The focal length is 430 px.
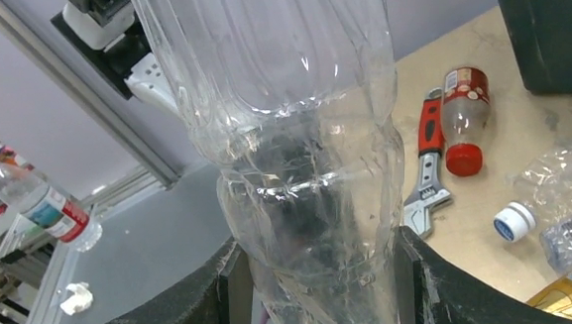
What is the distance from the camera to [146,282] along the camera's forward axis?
1.981 feet

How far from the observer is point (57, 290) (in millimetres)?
690

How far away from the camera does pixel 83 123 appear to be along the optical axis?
0.767 metres

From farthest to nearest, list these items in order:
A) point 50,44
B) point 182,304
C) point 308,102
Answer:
point 50,44
point 308,102
point 182,304

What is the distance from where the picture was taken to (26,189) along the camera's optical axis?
2.269 ft

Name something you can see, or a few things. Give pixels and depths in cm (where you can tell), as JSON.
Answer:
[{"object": "small red-capped bottle", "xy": [465, 116], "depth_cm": 47.1}, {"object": "large clear plastic bottle", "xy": [298, 141]}]

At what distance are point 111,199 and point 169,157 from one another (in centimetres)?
12.9

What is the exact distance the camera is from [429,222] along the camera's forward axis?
1.423ft

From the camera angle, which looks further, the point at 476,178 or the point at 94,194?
the point at 94,194

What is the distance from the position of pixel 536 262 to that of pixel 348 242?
32.1 cm

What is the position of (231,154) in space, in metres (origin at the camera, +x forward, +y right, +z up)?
(0.122, -0.015, 0.002)

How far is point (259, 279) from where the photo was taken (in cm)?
12.9

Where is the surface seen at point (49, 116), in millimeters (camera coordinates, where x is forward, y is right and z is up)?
(753, -394, 75)

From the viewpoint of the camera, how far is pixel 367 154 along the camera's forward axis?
0.128 meters

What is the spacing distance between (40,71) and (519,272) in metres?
0.727

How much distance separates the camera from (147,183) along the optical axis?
763 millimetres

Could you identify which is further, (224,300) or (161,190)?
(161,190)

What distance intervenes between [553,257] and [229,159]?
1.125 ft
